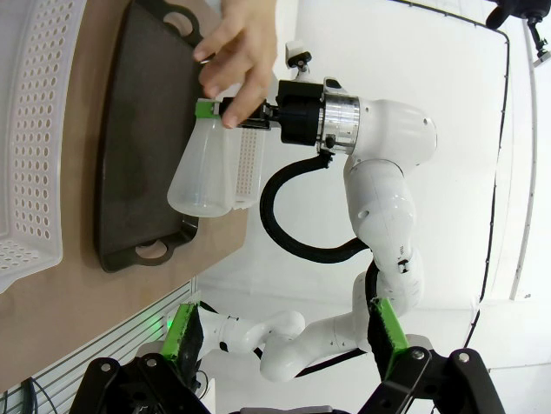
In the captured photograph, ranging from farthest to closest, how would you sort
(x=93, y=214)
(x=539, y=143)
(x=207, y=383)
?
(x=539, y=143)
(x=207, y=383)
(x=93, y=214)

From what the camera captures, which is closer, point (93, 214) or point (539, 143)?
point (93, 214)

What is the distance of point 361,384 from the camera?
5.162ft

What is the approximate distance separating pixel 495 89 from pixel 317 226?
1329 mm

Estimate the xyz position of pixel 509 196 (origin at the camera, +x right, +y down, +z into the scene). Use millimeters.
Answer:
(1349, -68, 1460)

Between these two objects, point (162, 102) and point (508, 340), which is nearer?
point (162, 102)

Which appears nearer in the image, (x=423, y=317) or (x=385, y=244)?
(x=385, y=244)

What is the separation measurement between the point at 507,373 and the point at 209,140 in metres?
2.388

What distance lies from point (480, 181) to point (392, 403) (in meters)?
1.801

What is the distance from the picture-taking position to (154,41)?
1.379ft

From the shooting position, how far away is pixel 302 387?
5.313ft

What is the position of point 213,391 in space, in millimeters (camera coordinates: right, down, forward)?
(-279, 829, 1228)

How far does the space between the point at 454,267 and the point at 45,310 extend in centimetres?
181.2

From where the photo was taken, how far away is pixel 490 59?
1.395 m

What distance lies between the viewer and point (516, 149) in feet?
4.674

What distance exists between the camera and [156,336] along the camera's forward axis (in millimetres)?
781

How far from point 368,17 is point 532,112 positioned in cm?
114.0

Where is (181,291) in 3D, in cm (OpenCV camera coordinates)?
(-29.5, 26.5, 93.2)

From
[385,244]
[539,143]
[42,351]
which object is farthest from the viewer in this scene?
[539,143]

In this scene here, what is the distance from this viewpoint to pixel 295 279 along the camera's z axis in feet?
5.531

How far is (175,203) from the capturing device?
0.428 metres

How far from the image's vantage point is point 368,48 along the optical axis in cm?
147.8

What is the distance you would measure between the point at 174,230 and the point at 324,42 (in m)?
1.383
